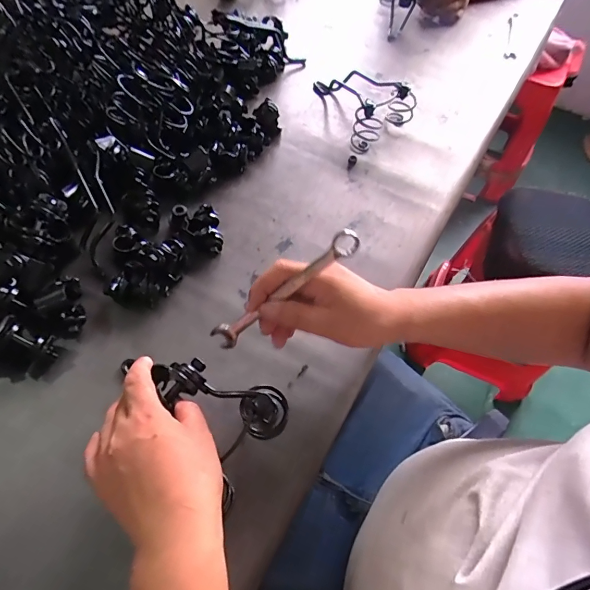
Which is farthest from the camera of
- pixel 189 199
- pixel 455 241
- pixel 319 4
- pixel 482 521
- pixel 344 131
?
pixel 455 241

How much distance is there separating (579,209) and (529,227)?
0.165 meters

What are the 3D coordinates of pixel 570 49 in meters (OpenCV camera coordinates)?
(0.863, -0.769, 1.278)

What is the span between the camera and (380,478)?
488 mm

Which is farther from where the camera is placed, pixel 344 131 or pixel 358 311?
pixel 344 131

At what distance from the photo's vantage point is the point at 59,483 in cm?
37.1

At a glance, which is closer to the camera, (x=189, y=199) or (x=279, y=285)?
(x=279, y=285)

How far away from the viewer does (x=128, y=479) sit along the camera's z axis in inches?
11.06

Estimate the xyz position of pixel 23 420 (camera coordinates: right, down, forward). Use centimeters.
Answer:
(-26.9, 12.5, 40.0)

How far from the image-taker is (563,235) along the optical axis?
911mm

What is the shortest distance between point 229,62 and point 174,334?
0.477 metres

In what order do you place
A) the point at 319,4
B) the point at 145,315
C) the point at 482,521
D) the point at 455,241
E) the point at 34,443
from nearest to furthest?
the point at 482,521 < the point at 34,443 < the point at 145,315 < the point at 319,4 < the point at 455,241

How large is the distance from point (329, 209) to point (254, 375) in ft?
0.868

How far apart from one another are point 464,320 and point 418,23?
0.733 metres

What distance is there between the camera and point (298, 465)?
396 millimetres

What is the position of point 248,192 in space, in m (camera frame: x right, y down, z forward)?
(-0.066, -0.147, 0.581)

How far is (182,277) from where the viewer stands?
49.5cm

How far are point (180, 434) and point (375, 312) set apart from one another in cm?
18.4

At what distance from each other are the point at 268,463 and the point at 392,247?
1.010ft

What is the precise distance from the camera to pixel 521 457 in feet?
1.165

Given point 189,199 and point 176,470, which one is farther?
point 189,199

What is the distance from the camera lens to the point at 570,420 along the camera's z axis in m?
1.094

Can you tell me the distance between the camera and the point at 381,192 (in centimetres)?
59.5
